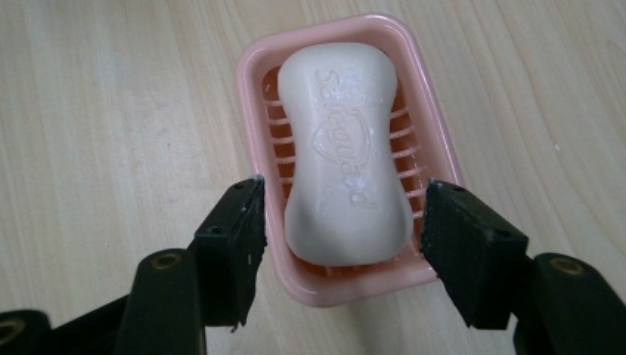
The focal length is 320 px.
From this vantage point, how far off is the spot at 70,206? Answer in centimeters.
16.8
Find the soap. Give the pixel, then the depth in centimeters.
343,147, 11.9 centimeters
Where in the image can you see the dish?
434,124
